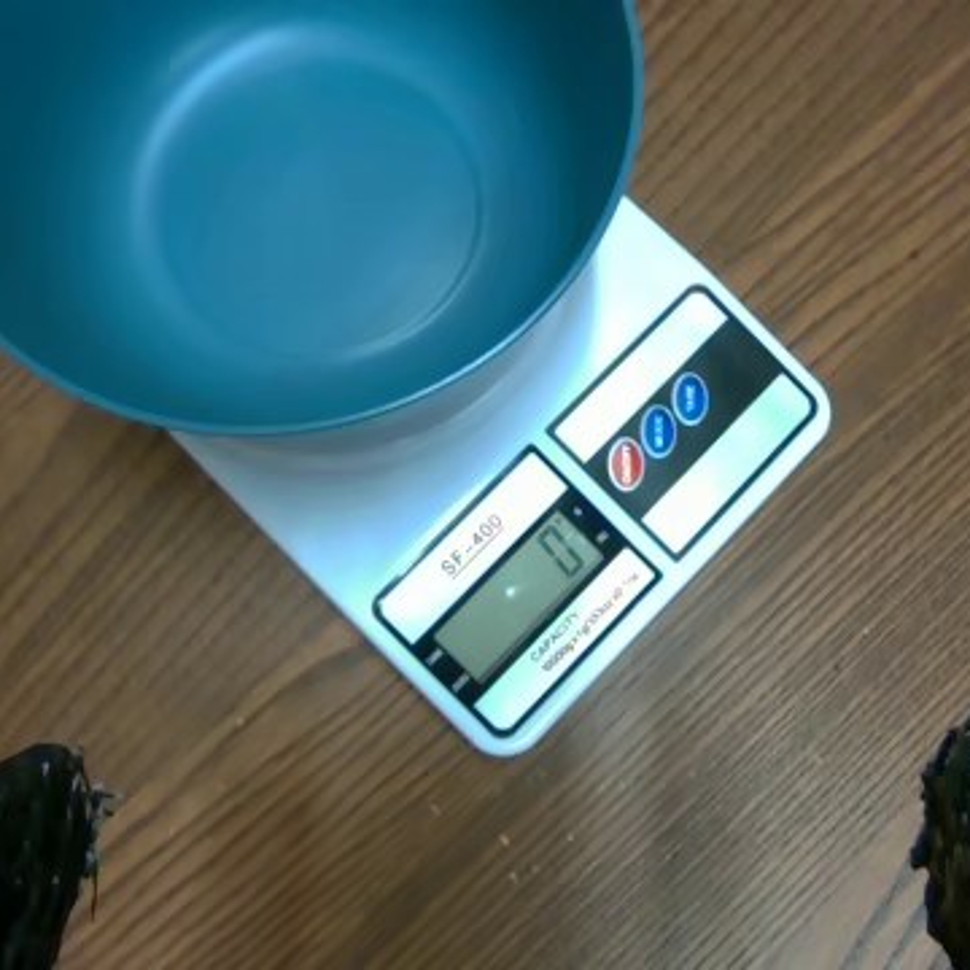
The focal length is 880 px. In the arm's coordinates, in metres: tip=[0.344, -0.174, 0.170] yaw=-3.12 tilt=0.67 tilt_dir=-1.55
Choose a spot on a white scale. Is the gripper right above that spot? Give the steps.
White scale: at (499, 534)
Spot straight below the gripper: (512, 720)
Offset right in the image ≈ -0.004 m
Offset up in the image ≈ 0.053 m
Image right, in the arm's axes = (cos(yaw), sin(yaw)) = (cos(-3.12), sin(-3.12)) = (-1.000, -0.022)
Image up, in the arm's axes = (-sin(yaw), cos(yaw)) = (0.022, -1.000)
Move = offset right × image right + offset up × image up = -0.004 × (-1.000, -0.022) + 0.053 × (0.022, -1.000) = (0.005, -0.053) m
Goal = tip + move = (0.344, -0.174) + (0.005, -0.053) = (0.349, -0.227) m
Length of the move = √(0.005² + (-0.053)²) = 0.053 m
Lined up (within 0.02 m)? 0.053 ≥ 0.02, so no
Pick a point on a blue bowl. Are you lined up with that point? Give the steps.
Blue bowl: at (260, 200)
Spot straight below the gripper: (512, 720)
Offset right in the image ≈ -0.076 m
Offset up in the image ≈ 0.149 m
Image right, in the arm's axes = (cos(yaw), sin(yaw)) = (cos(-3.12), sin(-3.12)) = (-1.000, -0.022)
Image up, in the arm's axes = (-sin(yaw), cos(yaw)) = (0.022, -1.000)
Move = offset right × image right + offset up × image up = -0.076 × (-1.000, -0.022) + 0.149 × (0.022, -1.000) = (0.079, -0.147) m
Goal = tip + move = (0.344, -0.174) + (0.079, -0.147) = (0.423, -0.321) m
Length of the move = √(0.079² + (-0.147)²) = 0.167 m
Lined up (within 0.02 m)? 0.167 ≥ 0.02, so no
